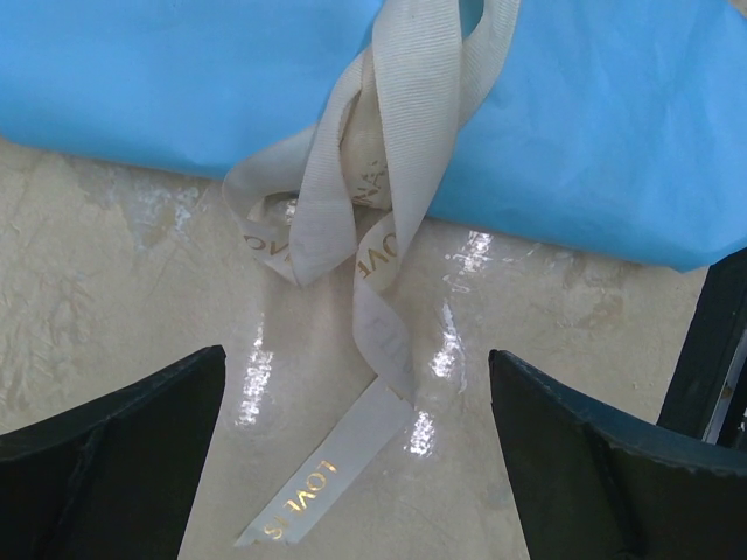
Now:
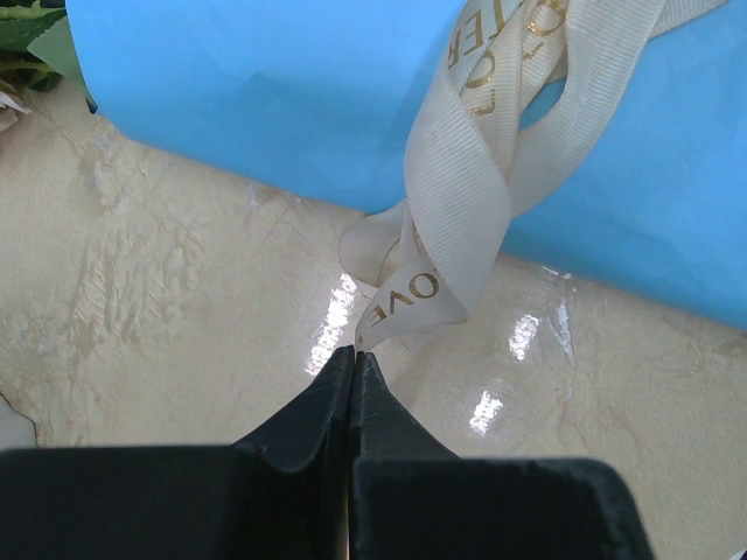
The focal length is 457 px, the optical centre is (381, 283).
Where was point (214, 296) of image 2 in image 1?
[109, 346]
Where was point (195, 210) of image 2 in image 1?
[79, 261]
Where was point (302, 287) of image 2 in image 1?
[201, 323]
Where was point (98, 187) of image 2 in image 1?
out of view
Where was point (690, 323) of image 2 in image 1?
[553, 305]
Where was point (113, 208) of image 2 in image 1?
out of view
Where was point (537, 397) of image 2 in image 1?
[437, 392]
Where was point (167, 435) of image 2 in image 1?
hidden
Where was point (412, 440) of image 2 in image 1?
on the gripper
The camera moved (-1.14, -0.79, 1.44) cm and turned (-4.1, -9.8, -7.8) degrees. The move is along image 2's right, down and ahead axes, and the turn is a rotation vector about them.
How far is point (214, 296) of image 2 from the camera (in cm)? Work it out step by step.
Match in image 1: (109, 346)
Lens distortion: small
Corrected for the turn = (109, 346) rotated by (4.1, 9.8, 7.8) degrees = (203, 280)
Disparity in y = 280 - 296 = -16 px
Pixels from centre = 280 - 283 = -3 px
Depth = (focal length · move down - pixels from centre · move ahead) / disparity = (457 · (-0.79) - (-3) · 1.44) / (-16) = (-361.03 - (-4.32)) / (-16) = -356.71 / (-16) = 22.3 cm
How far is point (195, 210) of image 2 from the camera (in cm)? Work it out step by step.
Match in image 1: (79, 261)
Lens distortion: small
Corrected for the turn = (79, 261) rotated by (4.1, 9.8, 7.8) degrees = (186, 199)
Disparity in y = 199 - 210 = -11 px
Pixels from centre = 199 - 283 = -84 px
Depth = (focal length · move down - pixels from centre · move ahead) / disparity = (457 · (-0.79) - (-84) · 1.44) / (-11) = (-361.03 - (-120.96)) / (-11) = -240.07 / (-11) = 21.8 cm
